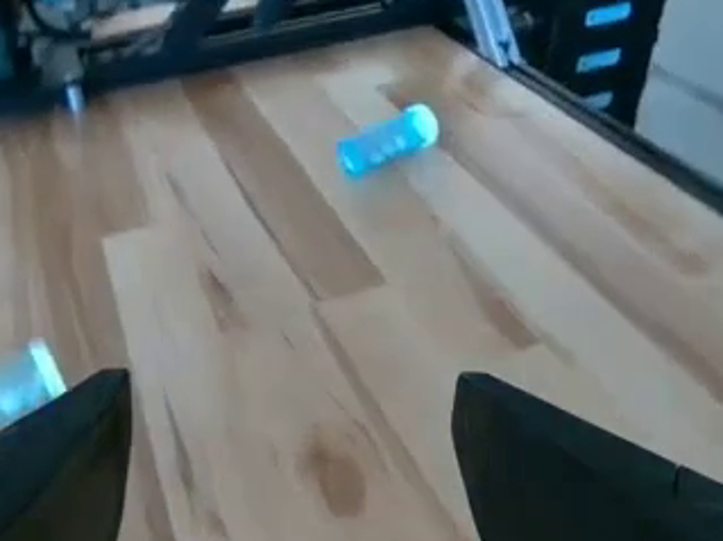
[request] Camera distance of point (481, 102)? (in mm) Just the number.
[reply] 533
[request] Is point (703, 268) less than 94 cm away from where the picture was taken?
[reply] Yes
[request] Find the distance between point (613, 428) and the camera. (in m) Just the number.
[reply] 0.31
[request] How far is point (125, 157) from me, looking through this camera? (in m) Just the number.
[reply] 0.48
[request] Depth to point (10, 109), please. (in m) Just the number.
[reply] 0.52
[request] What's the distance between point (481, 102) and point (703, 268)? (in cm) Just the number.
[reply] 20
